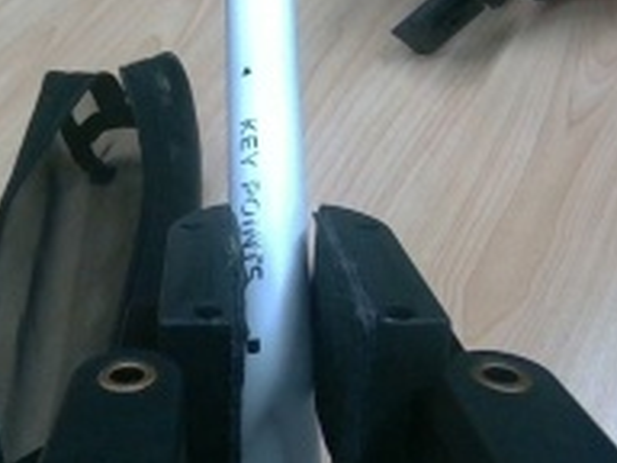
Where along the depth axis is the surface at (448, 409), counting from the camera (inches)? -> 2.9
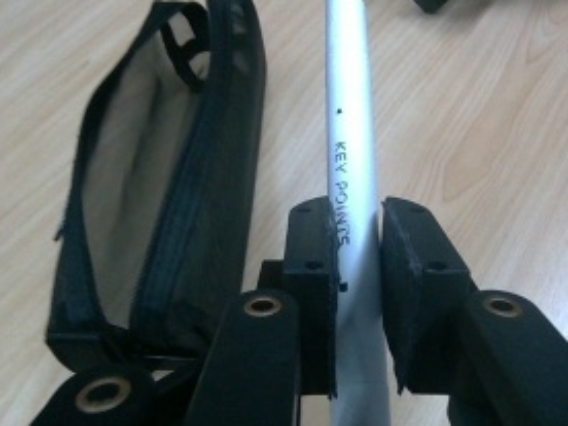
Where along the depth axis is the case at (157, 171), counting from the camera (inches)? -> 11.0
